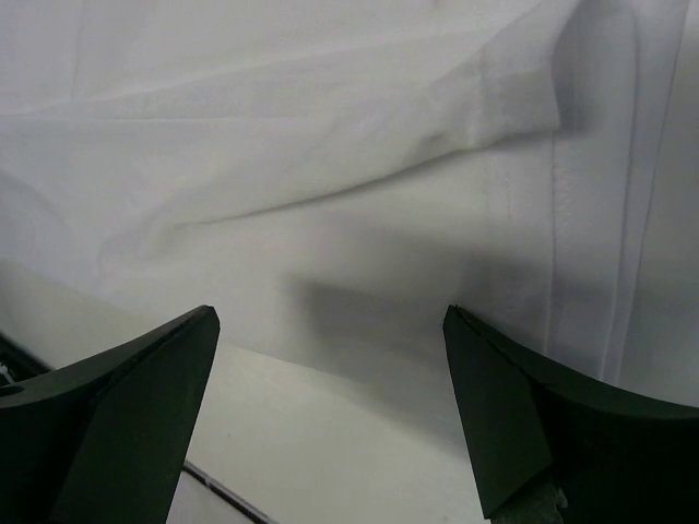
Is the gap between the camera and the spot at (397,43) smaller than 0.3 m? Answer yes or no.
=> Yes
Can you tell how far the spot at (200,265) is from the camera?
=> Looks like 0.213 m.
